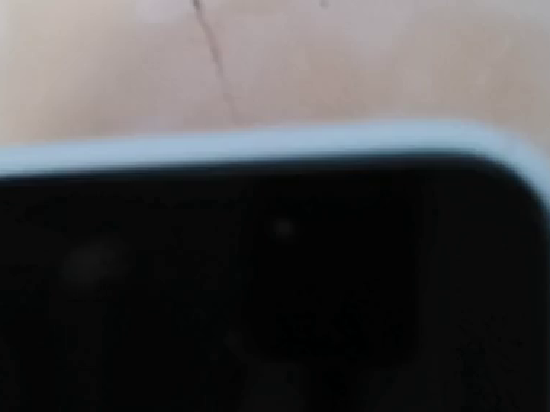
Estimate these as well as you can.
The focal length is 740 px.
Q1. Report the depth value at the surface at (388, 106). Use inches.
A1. Around 4.1 inches

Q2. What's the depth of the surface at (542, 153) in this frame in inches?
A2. Around 4.1 inches

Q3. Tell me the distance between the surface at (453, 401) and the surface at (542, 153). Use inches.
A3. Around 1.5 inches

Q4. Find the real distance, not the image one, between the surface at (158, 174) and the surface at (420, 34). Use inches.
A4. Around 1.7 inches

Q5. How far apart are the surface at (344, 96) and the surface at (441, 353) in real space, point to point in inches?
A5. Around 1.5 inches

